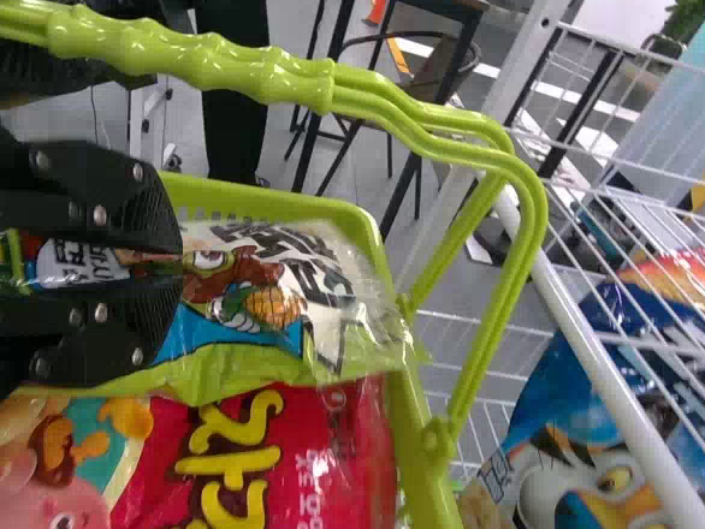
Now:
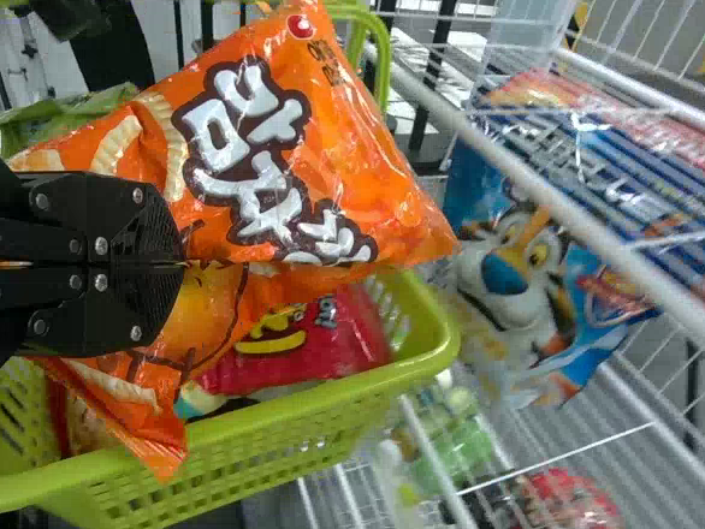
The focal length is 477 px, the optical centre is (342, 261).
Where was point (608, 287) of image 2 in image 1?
out of view
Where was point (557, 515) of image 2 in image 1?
out of view
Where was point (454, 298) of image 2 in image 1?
[508, 526]
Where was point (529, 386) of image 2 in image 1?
out of view
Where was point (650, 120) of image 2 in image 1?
out of view
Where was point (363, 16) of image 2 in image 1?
[492, 182]
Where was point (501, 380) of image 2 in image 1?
out of view
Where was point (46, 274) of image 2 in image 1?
on the gripper
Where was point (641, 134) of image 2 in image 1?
out of view
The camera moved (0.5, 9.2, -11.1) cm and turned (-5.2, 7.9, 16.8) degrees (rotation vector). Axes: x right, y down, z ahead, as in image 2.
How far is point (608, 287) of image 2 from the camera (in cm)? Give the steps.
Match in image 1: out of view, so can't triangulate
Depth by eye ≈ 38.9 cm
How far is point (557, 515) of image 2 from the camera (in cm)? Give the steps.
Match in image 1: out of view, so can't triangulate
Depth by eye ≈ 47.3 cm
